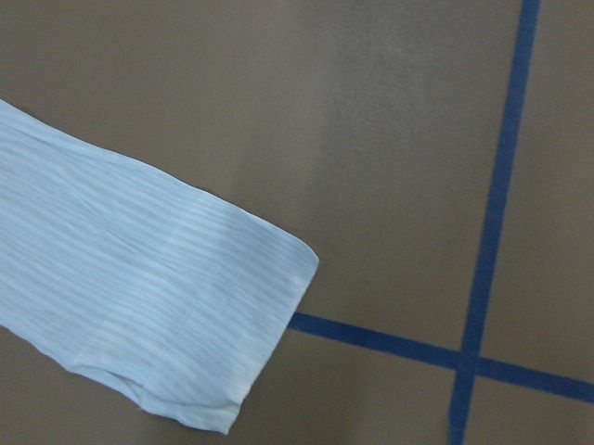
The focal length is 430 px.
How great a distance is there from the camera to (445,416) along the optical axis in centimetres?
22.7

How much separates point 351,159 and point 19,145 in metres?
0.199

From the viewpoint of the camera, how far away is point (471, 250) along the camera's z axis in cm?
23.5

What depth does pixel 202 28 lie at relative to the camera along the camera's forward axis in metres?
0.261

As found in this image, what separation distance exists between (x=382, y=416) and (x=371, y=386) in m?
0.017

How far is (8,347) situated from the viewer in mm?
249

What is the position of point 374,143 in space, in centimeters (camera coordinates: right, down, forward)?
(4.4, -4.5, 24.6)

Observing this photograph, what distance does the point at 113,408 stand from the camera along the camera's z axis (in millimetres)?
242

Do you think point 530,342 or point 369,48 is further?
point 369,48

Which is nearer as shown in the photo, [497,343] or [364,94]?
[497,343]

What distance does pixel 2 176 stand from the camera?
25.4 cm

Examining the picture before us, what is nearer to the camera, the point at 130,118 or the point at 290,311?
the point at 290,311

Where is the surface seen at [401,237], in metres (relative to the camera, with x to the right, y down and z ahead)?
(0.057, 0.009, 0.239)

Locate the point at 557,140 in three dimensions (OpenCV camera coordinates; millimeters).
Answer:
(145, -45, 239)

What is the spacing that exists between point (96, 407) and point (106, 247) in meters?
0.090

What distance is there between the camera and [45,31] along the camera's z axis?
26.7cm

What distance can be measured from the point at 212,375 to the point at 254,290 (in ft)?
0.165

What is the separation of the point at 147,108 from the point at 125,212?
64 mm

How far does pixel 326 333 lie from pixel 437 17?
0.637 ft

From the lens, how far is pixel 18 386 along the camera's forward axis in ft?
0.809

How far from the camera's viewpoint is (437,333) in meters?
0.231
